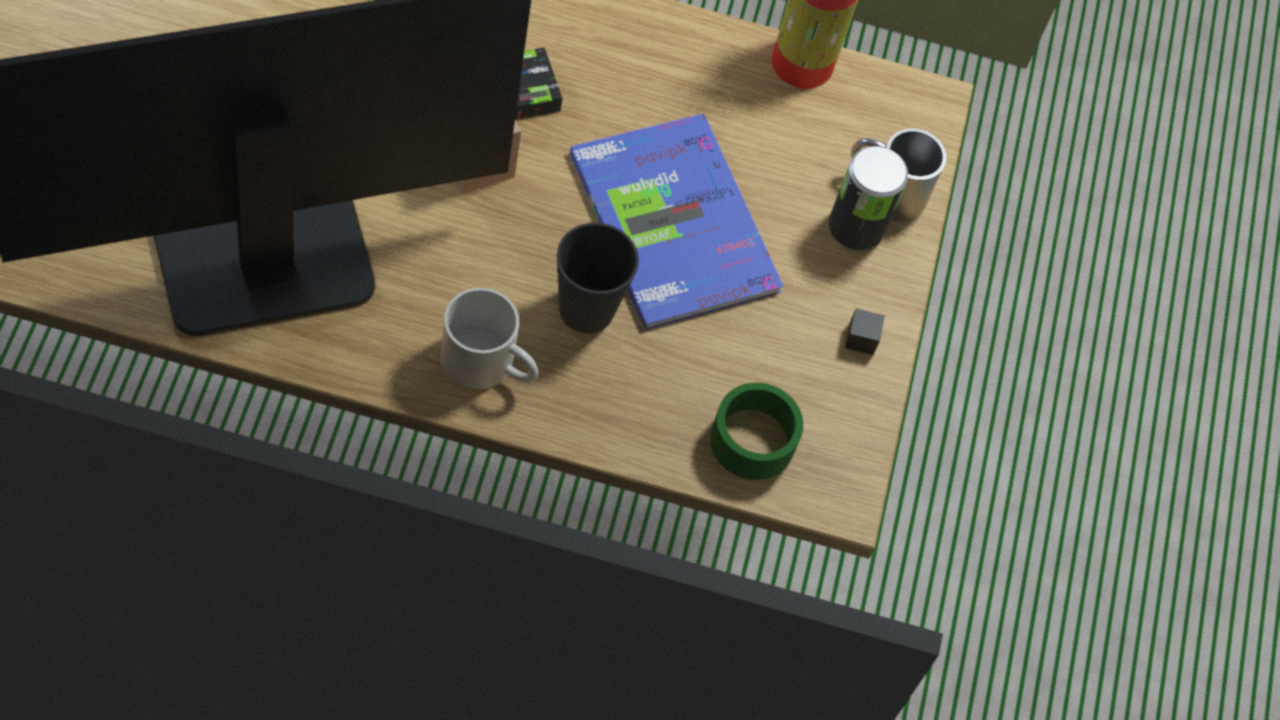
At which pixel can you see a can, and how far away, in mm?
[867,198], 2403 mm

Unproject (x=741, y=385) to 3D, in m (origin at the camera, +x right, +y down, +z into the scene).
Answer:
(0.108, 0.027, 2.341)

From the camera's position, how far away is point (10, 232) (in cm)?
221.1

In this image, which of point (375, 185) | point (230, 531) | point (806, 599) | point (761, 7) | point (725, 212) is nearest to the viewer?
point (806, 599)

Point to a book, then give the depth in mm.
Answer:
(677, 219), 2471 mm

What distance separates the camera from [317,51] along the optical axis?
2.09 m

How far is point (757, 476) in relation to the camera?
2.34 meters

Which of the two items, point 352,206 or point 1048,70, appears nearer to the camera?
point 352,206

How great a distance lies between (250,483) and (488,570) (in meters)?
0.21

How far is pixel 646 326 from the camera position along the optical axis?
2408mm

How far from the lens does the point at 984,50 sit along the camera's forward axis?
12.459ft

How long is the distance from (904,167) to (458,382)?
0.54 metres

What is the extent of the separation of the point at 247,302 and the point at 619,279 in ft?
1.31

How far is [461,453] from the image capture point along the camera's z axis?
3.33 metres

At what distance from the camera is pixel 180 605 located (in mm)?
2116

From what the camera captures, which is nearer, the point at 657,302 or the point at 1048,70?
the point at 657,302

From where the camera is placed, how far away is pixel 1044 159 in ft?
12.23

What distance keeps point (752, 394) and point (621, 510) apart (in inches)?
39.07

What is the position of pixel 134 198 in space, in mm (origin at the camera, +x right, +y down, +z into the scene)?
(-511, -163, 2222)
